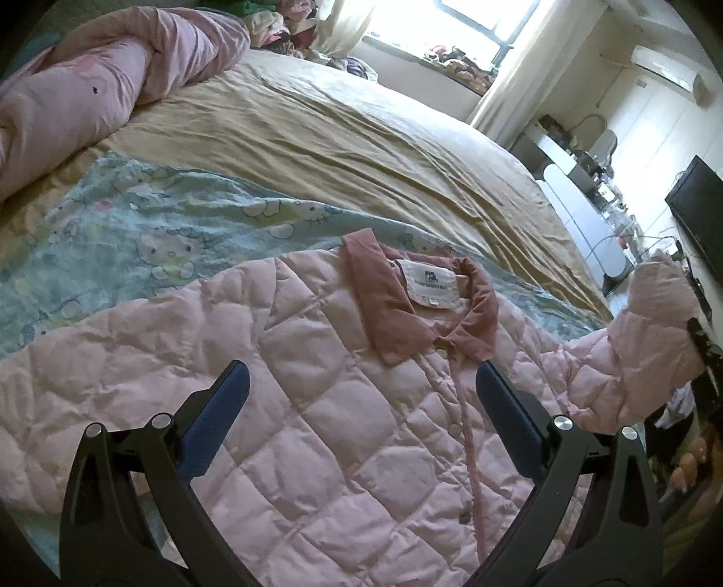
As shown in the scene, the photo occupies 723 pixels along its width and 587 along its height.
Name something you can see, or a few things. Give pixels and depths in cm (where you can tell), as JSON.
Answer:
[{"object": "pink quilted jacket", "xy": [316, 407], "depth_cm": 22.5}, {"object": "bed", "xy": [362, 149], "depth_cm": 57.8}, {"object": "bundled pink duvet", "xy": [91, 100]}, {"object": "pale blue cartoon-print sheet", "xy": [136, 235], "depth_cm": 26.6}]

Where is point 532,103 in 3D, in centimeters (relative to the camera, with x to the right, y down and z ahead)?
(159.7, -173.0, 180.3)

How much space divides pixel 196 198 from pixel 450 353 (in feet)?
1.302

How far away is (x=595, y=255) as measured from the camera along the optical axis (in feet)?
4.078

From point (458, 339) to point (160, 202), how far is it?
1.464ft

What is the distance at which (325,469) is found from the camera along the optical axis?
194 millimetres

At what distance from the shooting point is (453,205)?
56.4 centimetres

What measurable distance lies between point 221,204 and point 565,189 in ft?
7.224

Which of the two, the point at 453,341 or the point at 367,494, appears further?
the point at 453,341

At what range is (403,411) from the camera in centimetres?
24.9

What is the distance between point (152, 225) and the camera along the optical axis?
282 millimetres

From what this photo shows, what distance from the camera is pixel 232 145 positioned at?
42.8 centimetres

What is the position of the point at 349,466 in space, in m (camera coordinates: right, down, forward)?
(-0.010, 0.152, 0.203)

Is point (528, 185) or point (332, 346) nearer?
point (332, 346)

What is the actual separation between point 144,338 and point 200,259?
0.129 metres

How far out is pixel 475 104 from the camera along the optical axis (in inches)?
80.52

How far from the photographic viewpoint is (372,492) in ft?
0.629

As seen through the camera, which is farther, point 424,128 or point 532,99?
point 532,99
